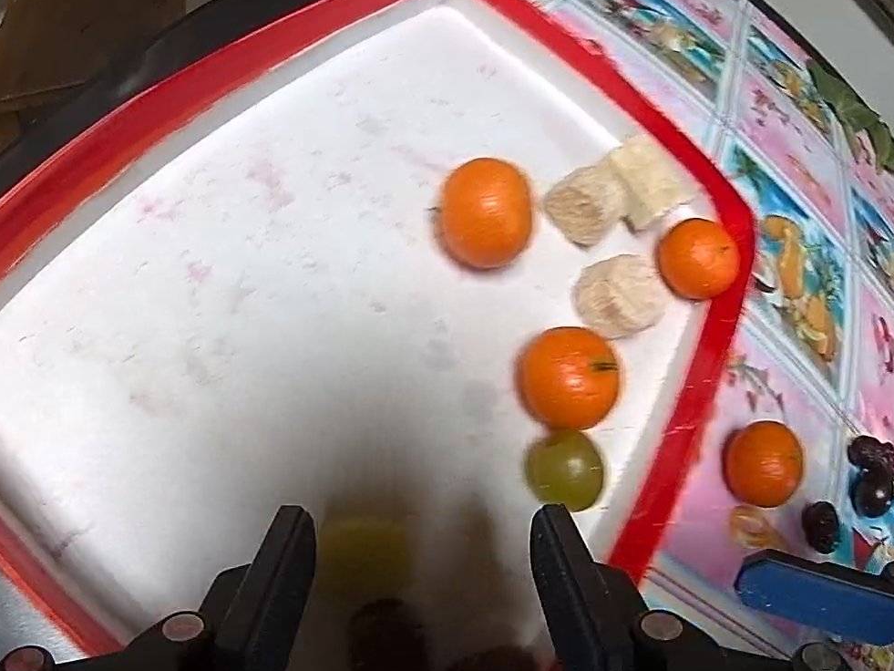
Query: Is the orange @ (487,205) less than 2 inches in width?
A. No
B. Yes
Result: B
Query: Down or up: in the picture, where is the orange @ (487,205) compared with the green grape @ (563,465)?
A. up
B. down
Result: A
